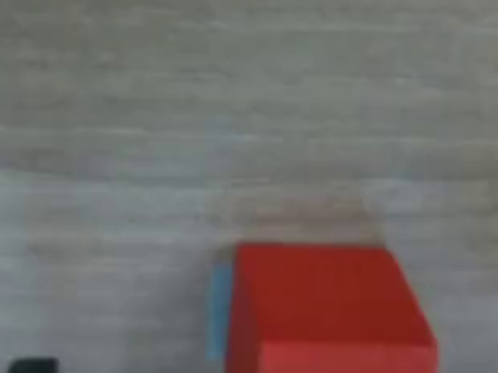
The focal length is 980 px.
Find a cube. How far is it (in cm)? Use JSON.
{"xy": [330, 333], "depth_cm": 13.8}
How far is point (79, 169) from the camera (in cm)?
15.4
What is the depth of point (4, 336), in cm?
16.6
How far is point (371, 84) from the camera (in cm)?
15.0
